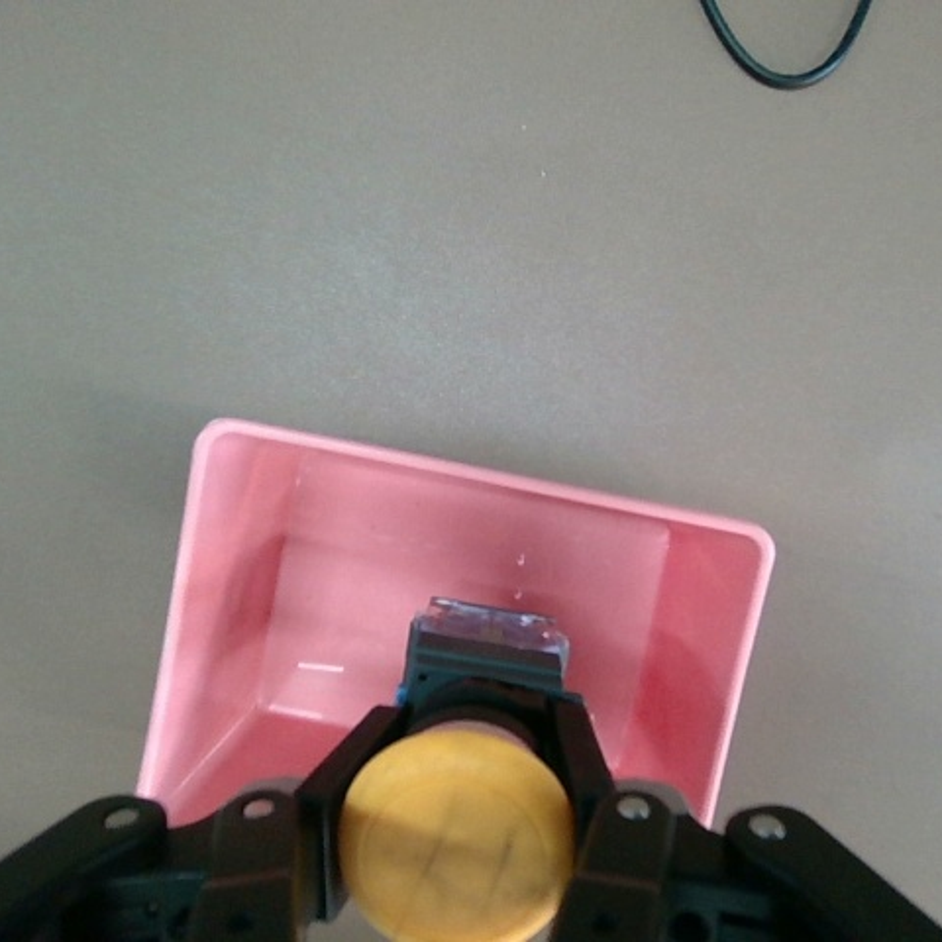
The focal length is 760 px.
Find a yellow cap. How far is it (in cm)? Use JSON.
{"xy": [458, 823], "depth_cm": 11.8}
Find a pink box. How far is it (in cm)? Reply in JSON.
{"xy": [318, 540], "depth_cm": 25.3}
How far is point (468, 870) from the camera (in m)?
0.118
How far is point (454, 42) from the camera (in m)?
0.244
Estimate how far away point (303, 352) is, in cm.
24.8
